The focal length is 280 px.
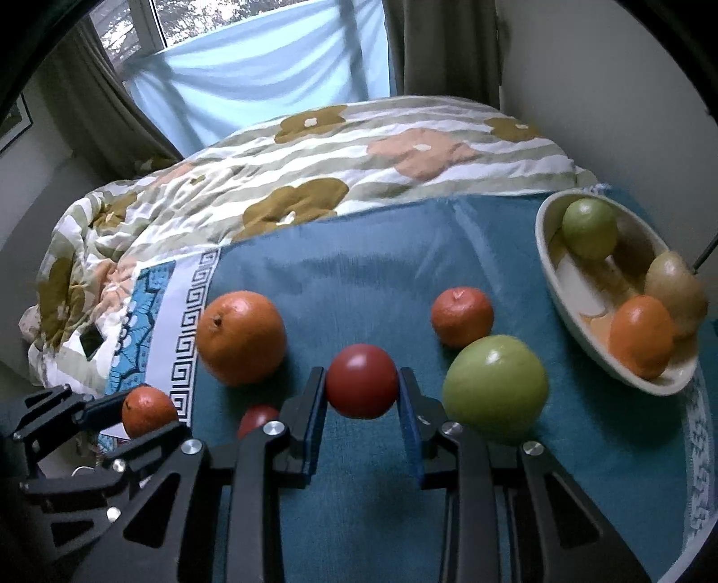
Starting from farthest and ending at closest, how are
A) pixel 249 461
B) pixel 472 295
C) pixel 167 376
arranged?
1. pixel 167 376
2. pixel 472 295
3. pixel 249 461

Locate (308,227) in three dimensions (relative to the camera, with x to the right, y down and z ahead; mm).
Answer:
(-48, -74, 247)

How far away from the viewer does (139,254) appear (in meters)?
0.624

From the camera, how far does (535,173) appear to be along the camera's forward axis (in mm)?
532

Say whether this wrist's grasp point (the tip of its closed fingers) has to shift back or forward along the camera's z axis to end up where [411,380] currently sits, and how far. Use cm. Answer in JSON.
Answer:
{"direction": "back", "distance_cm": 2.1}

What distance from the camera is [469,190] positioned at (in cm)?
54.2

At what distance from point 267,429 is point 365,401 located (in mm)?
40

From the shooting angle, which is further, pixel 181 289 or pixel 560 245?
pixel 181 289

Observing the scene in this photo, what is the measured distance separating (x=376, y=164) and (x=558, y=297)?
0.597 metres

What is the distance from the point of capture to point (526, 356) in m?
0.107

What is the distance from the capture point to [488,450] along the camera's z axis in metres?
0.068

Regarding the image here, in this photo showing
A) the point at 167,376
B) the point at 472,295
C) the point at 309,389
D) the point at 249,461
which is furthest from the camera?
the point at 167,376

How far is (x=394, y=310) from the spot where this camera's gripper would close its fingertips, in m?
0.070

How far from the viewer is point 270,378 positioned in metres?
0.171

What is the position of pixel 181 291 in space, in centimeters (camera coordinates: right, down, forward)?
(-17.4, -1.4, 22.9)

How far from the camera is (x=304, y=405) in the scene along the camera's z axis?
0.092 metres

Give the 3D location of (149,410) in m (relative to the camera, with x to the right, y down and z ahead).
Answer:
(-0.106, 0.053, 0.101)

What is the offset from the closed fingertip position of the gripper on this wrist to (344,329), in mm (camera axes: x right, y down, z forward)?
(-11, -21, 54)

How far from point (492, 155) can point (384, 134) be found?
32.2 cm

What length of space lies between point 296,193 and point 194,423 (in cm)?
55.3

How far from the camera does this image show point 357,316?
7.40 inches

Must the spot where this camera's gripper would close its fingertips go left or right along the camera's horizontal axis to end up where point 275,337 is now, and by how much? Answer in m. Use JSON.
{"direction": "left", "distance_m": 0.050}

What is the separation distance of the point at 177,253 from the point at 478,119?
104.4 centimetres

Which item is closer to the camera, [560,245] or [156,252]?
[560,245]

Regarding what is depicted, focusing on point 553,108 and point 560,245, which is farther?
point 553,108

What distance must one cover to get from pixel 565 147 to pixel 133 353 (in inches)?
50.88

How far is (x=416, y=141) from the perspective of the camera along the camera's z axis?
66.2cm
